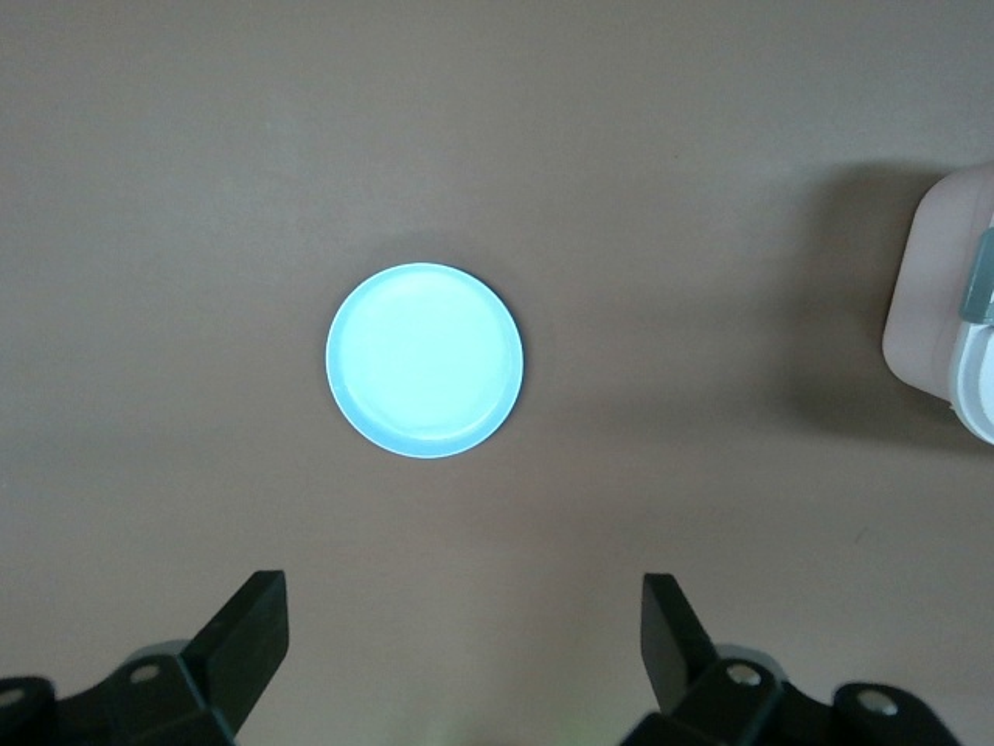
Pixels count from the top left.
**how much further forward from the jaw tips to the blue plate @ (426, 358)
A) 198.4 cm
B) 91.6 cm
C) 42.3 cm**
C)

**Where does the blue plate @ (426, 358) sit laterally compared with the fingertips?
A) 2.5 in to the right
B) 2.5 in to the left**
B)

